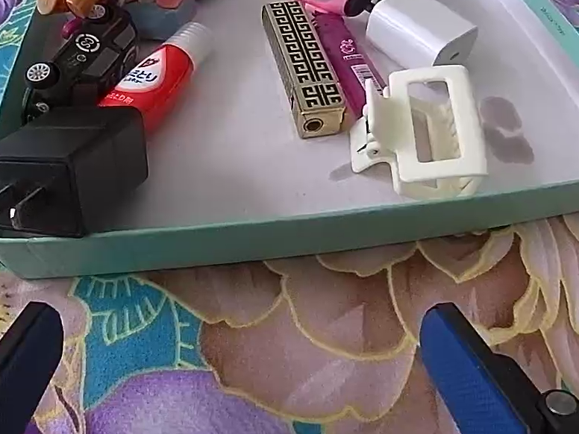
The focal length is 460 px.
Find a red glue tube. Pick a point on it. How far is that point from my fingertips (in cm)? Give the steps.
Where the fingertips would meet: pixel (241, 306), depth ≈ 12.9 cm
Red glue tube: pixel (159, 78), depth ≈ 18.4 cm
Ahead = object depth - fingertip depth = 18.4 - 12.9 = 5.5 cm
Right of the fingertips ≈ -3.4 cm
Down from the fingertips ≈ -7.9 cm
Straight-line distance = √(ahead² + right² + down²) = √(5.5² + (-3.4)² + (-7.9)²) = 10.2 cm
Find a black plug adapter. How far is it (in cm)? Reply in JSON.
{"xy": [69, 175], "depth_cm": 12.2}
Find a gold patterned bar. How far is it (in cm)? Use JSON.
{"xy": [304, 67], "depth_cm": 19.3}
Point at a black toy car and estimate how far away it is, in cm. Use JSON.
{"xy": [84, 63], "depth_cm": 18.1}
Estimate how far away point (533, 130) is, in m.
0.194
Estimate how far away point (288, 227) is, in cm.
14.0
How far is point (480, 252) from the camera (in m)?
0.160
